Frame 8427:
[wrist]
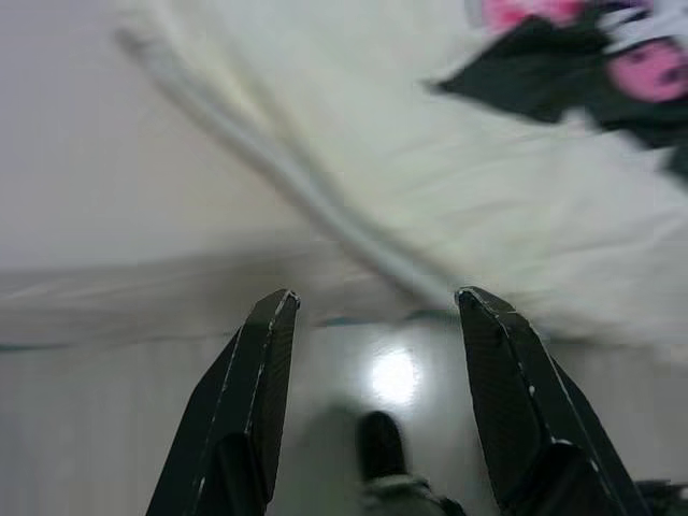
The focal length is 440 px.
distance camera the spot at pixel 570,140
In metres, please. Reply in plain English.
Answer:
From where the picture was taken, the spot at pixel 570,140 is about 0.302 m away.
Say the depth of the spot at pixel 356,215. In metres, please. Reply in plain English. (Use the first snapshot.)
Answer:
Along the camera's viewing axis, the spot at pixel 356,215 is 0.309 m out.
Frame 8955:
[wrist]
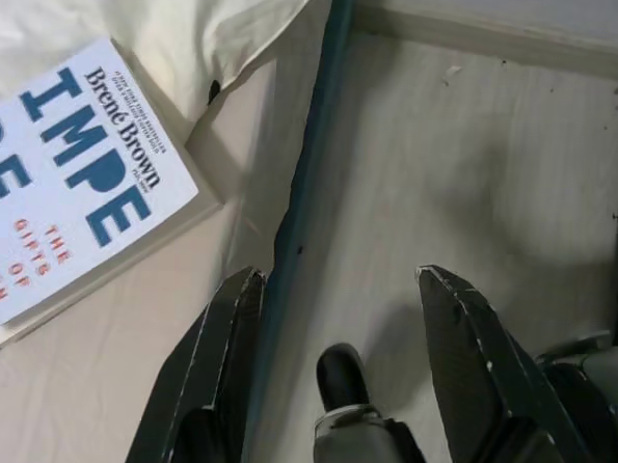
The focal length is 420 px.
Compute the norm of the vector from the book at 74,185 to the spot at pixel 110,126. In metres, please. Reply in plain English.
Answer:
The book at 74,185 and the spot at pixel 110,126 sit about 0.047 m from each other.
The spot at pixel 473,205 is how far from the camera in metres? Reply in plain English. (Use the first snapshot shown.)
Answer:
The range from the camera to the spot at pixel 473,205 is 0.296 m.
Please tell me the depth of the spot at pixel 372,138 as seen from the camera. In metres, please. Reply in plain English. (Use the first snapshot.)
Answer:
Looking through the camera, the spot at pixel 372,138 is about 0.299 m away.
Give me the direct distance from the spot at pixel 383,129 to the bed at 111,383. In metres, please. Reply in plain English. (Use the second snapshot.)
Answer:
The vector from the spot at pixel 383,129 to the bed at 111,383 has a length of 0.589 m.
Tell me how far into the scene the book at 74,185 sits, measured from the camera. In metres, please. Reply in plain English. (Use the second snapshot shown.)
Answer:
The estimated depth of the book at 74,185 from the camera is 0.286 m.
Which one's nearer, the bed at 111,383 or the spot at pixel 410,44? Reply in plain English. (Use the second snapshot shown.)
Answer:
Of the bed at 111,383 and the spot at pixel 410,44, the shallower in depth is the bed at 111,383.
